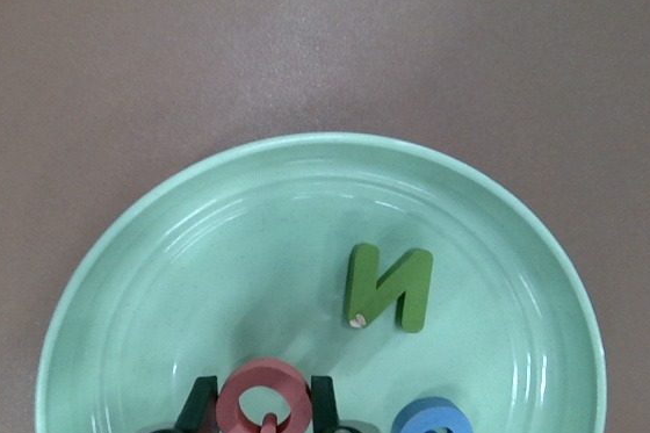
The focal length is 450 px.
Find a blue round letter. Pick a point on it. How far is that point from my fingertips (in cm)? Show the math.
Where the fingertips would meet: at (263, 401), depth ≈ 16.4 cm
Blue round letter: at (432, 427), depth ≈ 17.7 cm
Ahead = object depth - fingertip depth = 17.7 - 16.4 = 1.3 cm
Right of the fingertips ≈ 6.6 cm
Down from the fingertips ≈ 1.6 cm
Total distance = sqrt(ahead^2 + right^2 + down^2) = sqrt(1.3^2 + 6.6^2 + 1.6^2) = 6.9 cm
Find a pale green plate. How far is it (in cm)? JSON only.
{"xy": [151, 294], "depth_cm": 16.8}
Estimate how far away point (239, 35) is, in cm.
16.0
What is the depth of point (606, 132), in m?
0.170
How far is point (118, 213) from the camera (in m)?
0.168
